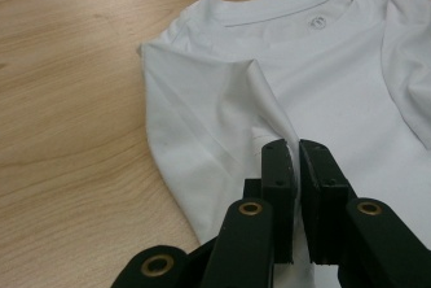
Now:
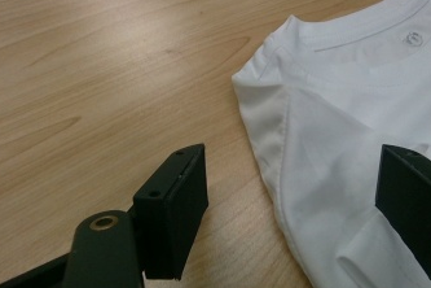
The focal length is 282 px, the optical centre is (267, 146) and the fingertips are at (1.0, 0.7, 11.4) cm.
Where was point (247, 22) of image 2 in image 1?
out of view
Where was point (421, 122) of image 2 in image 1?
[301, 89]
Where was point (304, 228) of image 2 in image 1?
[167, 155]
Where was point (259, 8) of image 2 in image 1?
out of view
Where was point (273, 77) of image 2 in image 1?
[182, 44]
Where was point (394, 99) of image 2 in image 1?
[284, 69]
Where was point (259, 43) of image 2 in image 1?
[177, 15]
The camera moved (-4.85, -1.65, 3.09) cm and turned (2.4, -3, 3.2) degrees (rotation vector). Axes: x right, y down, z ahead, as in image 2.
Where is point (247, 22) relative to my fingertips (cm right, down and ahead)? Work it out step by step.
Match in image 1: out of view, so can't triangulate
Estimated depth: about 17.2 cm
Right of the camera = (x - centre x) * depth / focal length = (247 - 267) * 17.2 / 282 = -1.2 cm
Down from the camera = (y - centre y) * depth / focal length = (22 - 146) * 17.2 / 282 = -7.6 cm
From the fingertips = (right, down, depth) - fingertips = (-1.2, -7.6, 17.2) - (1.0, 0.7, 11.4) = (-2.2, -8.3, 5.8) cm
Would the fingertips close on that exact spot? no
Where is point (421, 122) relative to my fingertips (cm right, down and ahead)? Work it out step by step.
Match in image 1: (301, 89)
Lens distortion: small
Corrected for the turn = (301, 89) rotated by (-2.4, 3, -3.2) degrees = (313, 99)
Disparity in x = 313 - 421 = -108 px
Pixels from centre = 313 - 267 = 46 px
Depth = (focal length * move right - pixels from centre * move ahead) / disparity = (282 * (-4.85) - 46 * 3.09) / (-108) = (-1367.7 - 142.14) / (-108) = -1509.84 / (-108) = 14.0 cm
Right of the camera = (x - centre x) * depth / focal length = (421 - 267) * 14.0 / 282 = 7.6 cm
Down from the camera = (y - centre y) * depth / focal length = (122 - 146) * 14.0 / 282 = -1.2 cm
From the fingertips = (right, down, depth) - fingertips = (7.6, -1.2, 14.0) - (1.0, 0.7, 11.4) = (6.6, -1.9, 2.6) cm
Would the fingertips close on that exact spot? no
